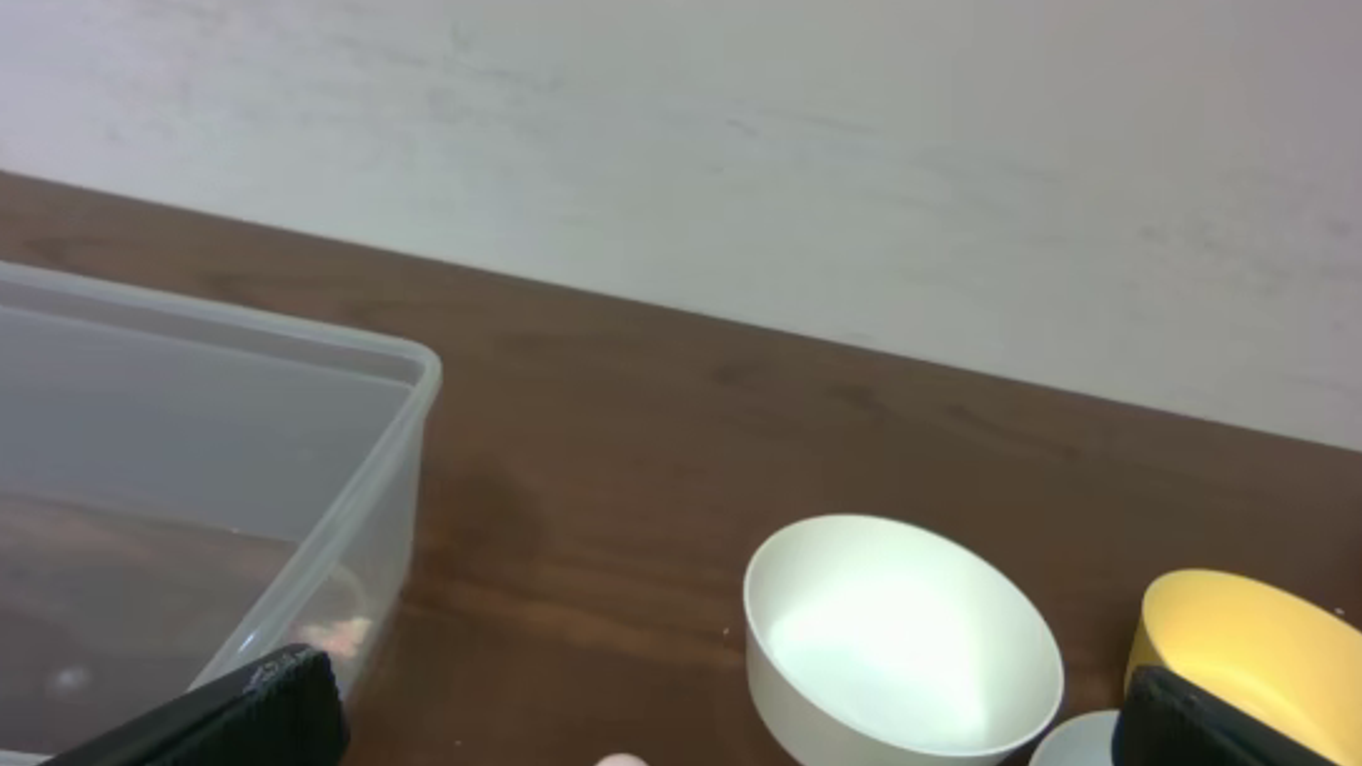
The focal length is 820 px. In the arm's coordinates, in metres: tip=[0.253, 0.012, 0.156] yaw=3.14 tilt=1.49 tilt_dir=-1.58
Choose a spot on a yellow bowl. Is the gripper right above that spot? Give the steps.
Yellow bowl: at (1243, 639)
Spot straight below the gripper: below the picture
Offset right in the picture ≈ 0.263 m
Offset up in the picture ≈ 0.209 m
Picture right, in the arm's axes = (cos(yaw), sin(yaw)) = (cos(3.14), sin(3.14)) = (-1.000, 0.002)
Picture up, in the arm's axes = (-sin(yaw), cos(yaw)) = (-0.002, -1.000)
Move = offset right × picture right + offset up × picture up = 0.263 × (-1.000, 0.002) + 0.209 × (-0.002, -1.000) = (-0.263, -0.208) m
Goal = tip + move = (0.253, 0.012) + (-0.263, -0.208) = (-0.010, -0.196) m
Length of the move = √((-0.263)² + (-0.208)²) = 0.335 m
Lined up (within 0.02 m)? 0.335 ≥ 0.02, so no
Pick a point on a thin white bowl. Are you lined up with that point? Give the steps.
Thin white bowl: at (905, 664)
Spot straight below the gripper: below the picture
Offset right in the picture ≈ 0.102 m
Offset up in the picture ≈ 0.184 m
Picture right, in the arm's axes = (cos(yaw), sin(yaw)) = (cos(3.14), sin(3.14)) = (-1.000, 0.002)
Picture up, in the arm's axes = (-sin(yaw), cos(yaw)) = (-0.002, -1.000)
Move = offset right × picture right + offset up × picture up = 0.102 × (-1.000, 0.002) + 0.184 × (-0.002, -1.000) = (-0.102, -0.184) m
Goal = tip + move = (0.253, 0.012) + (-0.102, -0.184) = (0.151, -0.172) m
Length of the move = √((-0.102)² + (-0.184)²) = 0.210 m
Lined up (within 0.02 m)? 0.210 ≥ 0.02, so no
